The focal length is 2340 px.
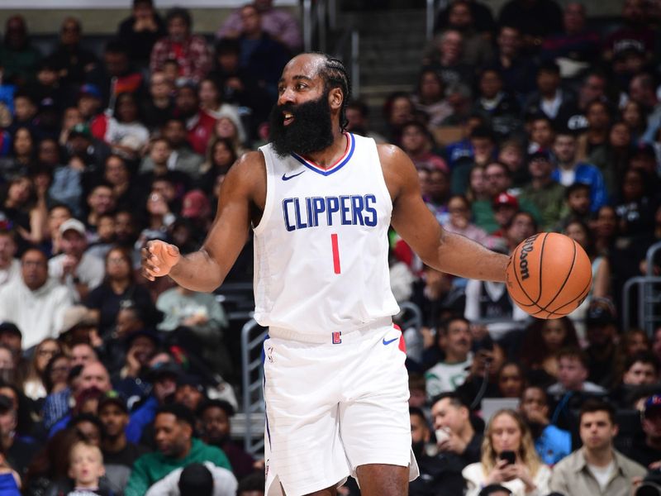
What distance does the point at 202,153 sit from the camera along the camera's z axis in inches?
890

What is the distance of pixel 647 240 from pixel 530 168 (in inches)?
84.5

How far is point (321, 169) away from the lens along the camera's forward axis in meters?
8.74

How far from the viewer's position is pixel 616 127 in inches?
822

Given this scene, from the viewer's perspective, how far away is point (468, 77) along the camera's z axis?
78.0 feet

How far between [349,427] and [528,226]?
10.1 meters

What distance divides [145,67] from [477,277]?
1698cm

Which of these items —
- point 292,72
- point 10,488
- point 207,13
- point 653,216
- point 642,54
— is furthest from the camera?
point 207,13

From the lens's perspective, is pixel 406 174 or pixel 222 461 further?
pixel 222 461

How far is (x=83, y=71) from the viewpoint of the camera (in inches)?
1006

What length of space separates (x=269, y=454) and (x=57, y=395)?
8.25 meters

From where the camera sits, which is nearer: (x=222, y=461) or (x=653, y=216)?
(x=222, y=461)

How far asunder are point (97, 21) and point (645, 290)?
11.8 meters

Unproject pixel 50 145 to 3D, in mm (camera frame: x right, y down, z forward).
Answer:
(-2724, -1002, 22812)

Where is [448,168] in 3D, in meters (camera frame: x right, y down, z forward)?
(1.09, -0.74, 21.75)

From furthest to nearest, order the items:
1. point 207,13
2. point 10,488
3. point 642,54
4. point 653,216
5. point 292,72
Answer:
1. point 207,13
2. point 642,54
3. point 653,216
4. point 10,488
5. point 292,72

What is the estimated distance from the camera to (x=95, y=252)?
1997 centimetres

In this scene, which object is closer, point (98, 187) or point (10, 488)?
point (10, 488)

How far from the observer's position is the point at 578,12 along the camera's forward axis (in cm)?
2430

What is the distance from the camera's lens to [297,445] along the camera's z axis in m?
8.40

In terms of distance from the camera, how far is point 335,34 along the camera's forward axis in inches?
1086

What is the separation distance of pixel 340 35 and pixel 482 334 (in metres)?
10.8

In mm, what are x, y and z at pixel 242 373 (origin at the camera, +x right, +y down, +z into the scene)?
(-694, 987, 18469)
